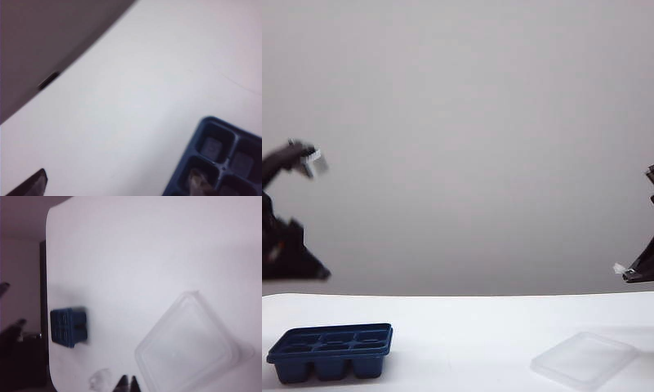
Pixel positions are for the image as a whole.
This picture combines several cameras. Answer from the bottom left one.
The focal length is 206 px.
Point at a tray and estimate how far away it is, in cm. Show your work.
Position in the image: (68, 327)
Edges: (67, 308), (70, 347)
Size in the image = √((70 - 67)² + (347 - 308)²) = 39 px
True size ≈ 6.8 cm
Depth = focal length × true size / size in the image = 206 × 6.8 / 39 = 35.9 cm
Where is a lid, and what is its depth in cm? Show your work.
Position in the image: (190, 349)
Edges: (166, 311), (206, 380)
Size in the image = √((206 - 166)² + (380 - 311)²) = 80 px
True size ≈ 7.3 cm
Depth = focal length × true size / size in the image = 206 × 7.3 / 80 = 18.8 cm
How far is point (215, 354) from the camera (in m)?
0.168
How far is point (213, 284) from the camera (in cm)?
17.0
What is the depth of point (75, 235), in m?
0.415
